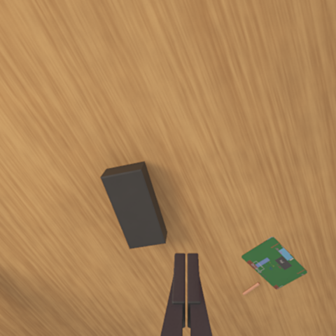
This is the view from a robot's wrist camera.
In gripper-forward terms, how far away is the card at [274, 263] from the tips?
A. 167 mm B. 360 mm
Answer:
A. 167 mm
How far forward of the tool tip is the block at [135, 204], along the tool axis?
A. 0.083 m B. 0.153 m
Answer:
B. 0.153 m
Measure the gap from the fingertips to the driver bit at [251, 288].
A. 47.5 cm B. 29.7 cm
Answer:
B. 29.7 cm
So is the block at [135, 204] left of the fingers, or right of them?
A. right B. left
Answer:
B. left
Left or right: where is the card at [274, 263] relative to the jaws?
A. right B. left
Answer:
A. right
